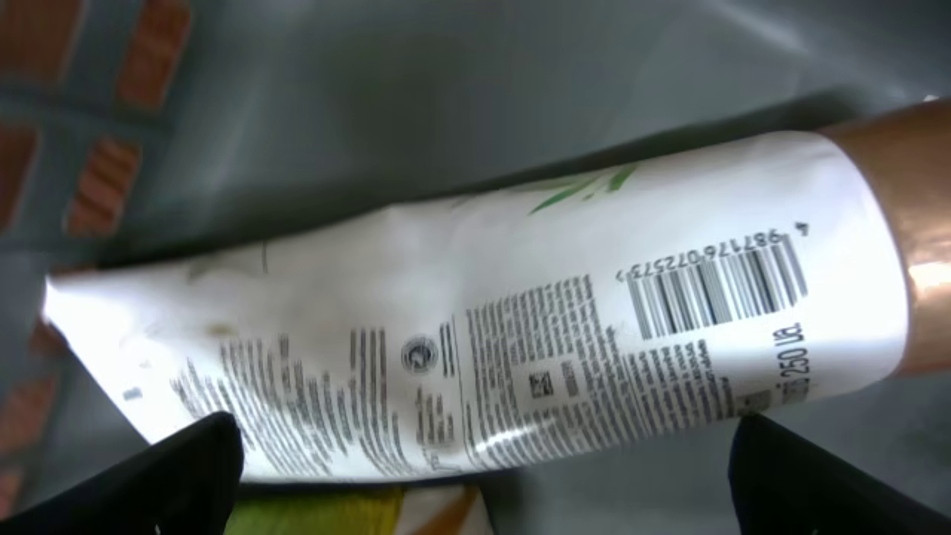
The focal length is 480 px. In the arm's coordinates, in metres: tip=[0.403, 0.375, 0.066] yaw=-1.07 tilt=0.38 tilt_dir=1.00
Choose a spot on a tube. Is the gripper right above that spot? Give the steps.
Tube: pixel (556, 318)
Spot straight below the gripper: (479, 423)
Offset right in the picture: about 0.015 m
Offset up in the picture: about 0.024 m
Picture right, in the arm's axes = (cos(yaw), sin(yaw)) = (cos(-1.07), sin(-1.07)) = (0.480, -0.877)
Picture up, in the arm's axes = (-sin(yaw), cos(yaw)) = (0.877, 0.480)
Move = offset right * picture right + offset up * picture up = 0.015 * (0.480, -0.877) + 0.024 * (0.877, 0.480) = (0.028, -0.002) m
Target = tip + move = (0.403, 0.375) + (0.028, -0.002) = (0.431, 0.373) m
Distance to move = sqrt(0.028^2 + (-0.002)^2) = 0.028 m
Lined up (within 0.02 m)? 0.028 >= 0.02, so no
